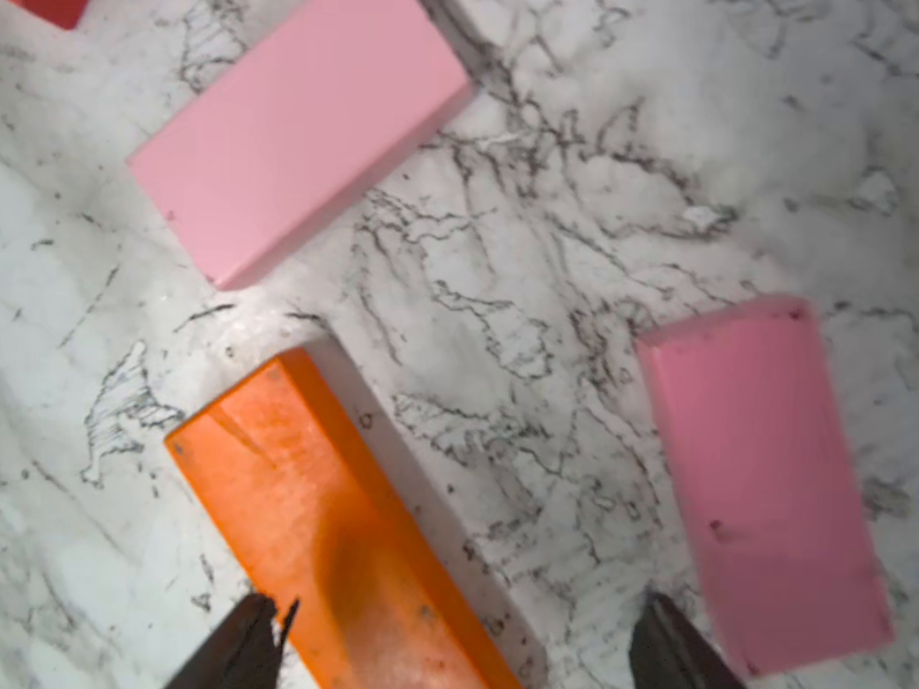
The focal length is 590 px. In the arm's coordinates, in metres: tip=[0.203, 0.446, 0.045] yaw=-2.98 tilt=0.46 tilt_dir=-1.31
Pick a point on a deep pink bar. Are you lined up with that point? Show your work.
Deep pink bar: at (767, 481)
Where the gripper would land: (472, 559)
Gap right in the image ≈ 0.053 m
Gap up in the image ≈ 0.021 m
Image right, in the arm's axes = (cos(yaw), sin(yaw)) = (cos(-2.98), sin(-2.98)) = (-0.987, -0.161)
Image up, in the arm's axes = (-sin(yaw), cos(yaw)) = (0.161, -0.987)
Move = gap right · image right + gap up · image up = 0.053 · (-0.987, -0.161) + 0.021 · (0.161, -0.987) = (-0.049, -0.029) m
Goal = tip + move = (0.203, 0.446) + (-0.049, -0.029) = (0.154, 0.417) m
Length of the move = √((-0.049)² + (-0.029)²) = 0.057 m
Lined up (within 0.02 m)? 0.057 ≥ 0.02, so no
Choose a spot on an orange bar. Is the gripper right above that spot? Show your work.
Orange bar: at (355, 593)
Where the gripper would land: (472, 559)
Gap right in the image ≈ -0.022 m
Gap up in the image ≈ -0.002 m
Image right, in the arm's axes = (cos(yaw), sin(yaw)) = (cos(-2.98), sin(-2.98)) = (-0.987, -0.161)
Image up, in the arm's axes = (-sin(yaw), cos(yaw)) = (0.161, -0.987)
Move = gap right · image right + gap up · image up = -0.022 · (-0.987, -0.161) + (-0.002) · (0.161, -0.987) = (0.021, 0.006) m
Goal = tip + move = (0.203, 0.446) + (0.021, 0.006) = (0.224, 0.452) m
Length of the move = √(0.021² + 0.006²) = 0.022 m
Lined up (within 0.02 m)? 0.022 ≥ 0.02, so no
